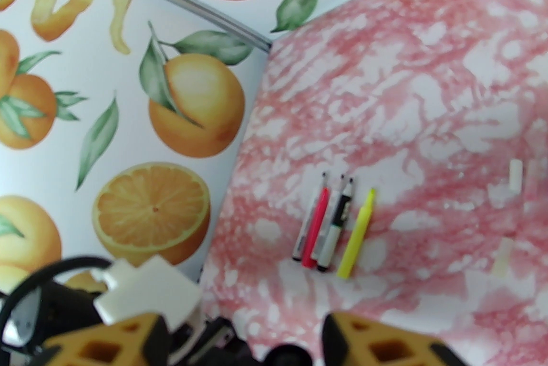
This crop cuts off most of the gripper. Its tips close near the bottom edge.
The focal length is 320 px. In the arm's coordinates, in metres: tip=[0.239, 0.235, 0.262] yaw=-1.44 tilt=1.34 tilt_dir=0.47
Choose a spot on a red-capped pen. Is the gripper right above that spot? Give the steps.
Red-capped pen: pixel (309, 263)
Where the gripper would land: (477, 326)
Offset right in the picture ≈ -0.201 m
Offset up in the picture ≈ 0.156 m
Picture right, in the arm's axes = (cos(yaw), sin(yaw)) = (cos(-1.44), sin(-1.44)) = (0.130, -0.991)
Picture up, in the arm's axes = (-sin(yaw), cos(yaw)) = (0.991, 0.130)
Move = offset right * picture right + offset up * picture up = -0.201 * (0.130, -0.991) + 0.156 * (0.991, 0.130) = (0.128, 0.219) m
Target = tip + move = (0.239, 0.235) + (0.128, 0.219) = (0.367, 0.454) m
Length of the move = sqrt(0.128^2 + 0.219^2) = 0.254 m
Lined up (within 0.02 m)? 0.254 >= 0.02, so no
